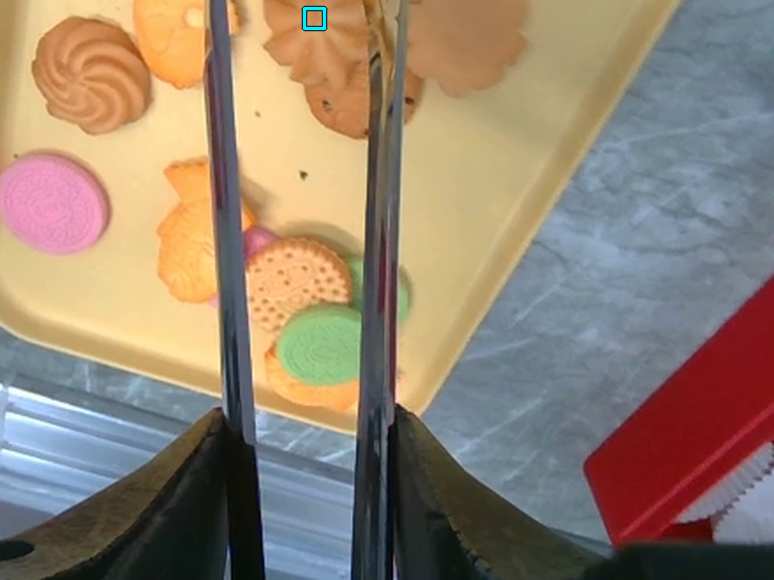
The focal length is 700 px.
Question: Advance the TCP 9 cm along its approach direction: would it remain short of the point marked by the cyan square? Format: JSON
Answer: {"answer": true}

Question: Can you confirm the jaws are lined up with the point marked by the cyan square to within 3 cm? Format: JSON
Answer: {"answer": true}

